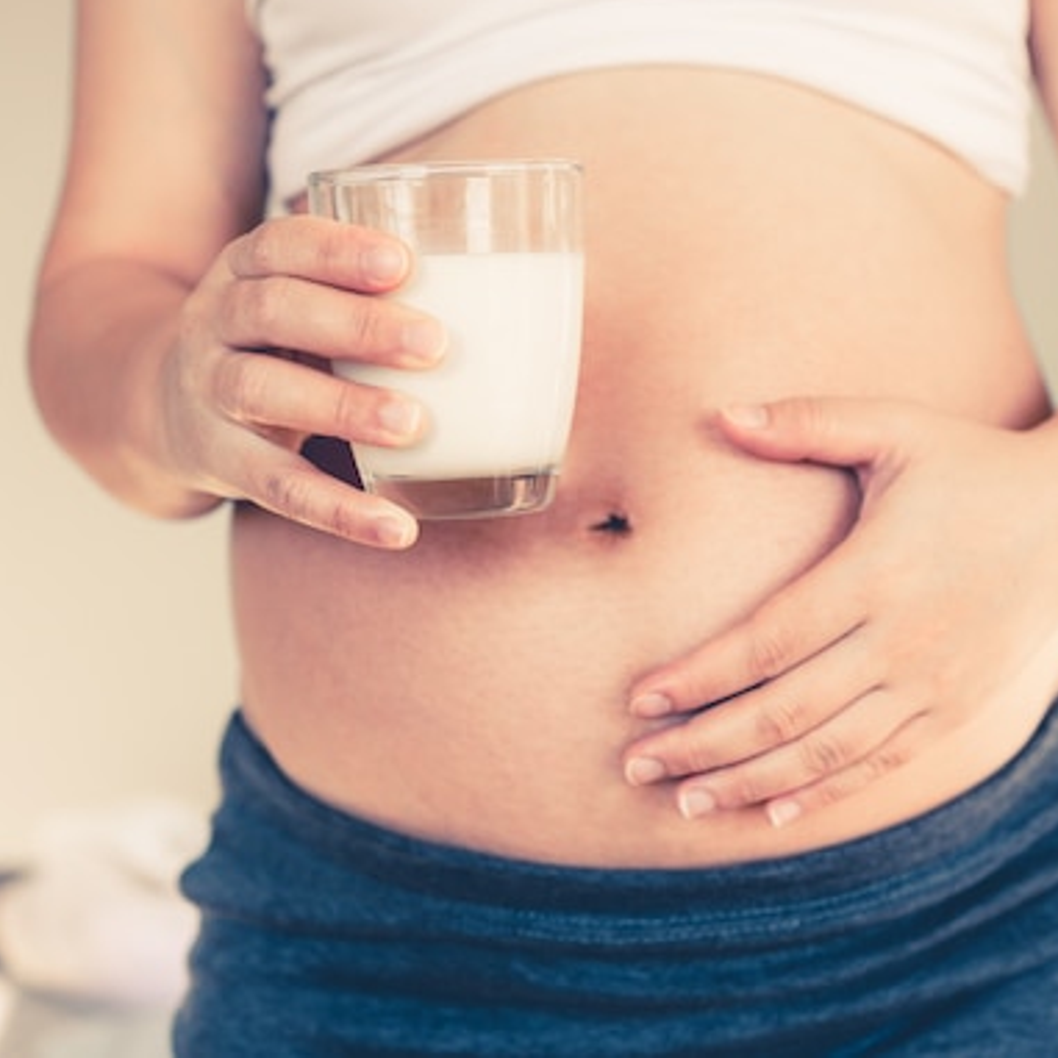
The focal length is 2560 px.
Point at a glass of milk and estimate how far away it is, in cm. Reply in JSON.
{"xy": [484, 320], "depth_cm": 68.0}
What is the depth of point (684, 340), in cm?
80.0
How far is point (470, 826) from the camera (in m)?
0.783
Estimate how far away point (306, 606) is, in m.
0.811
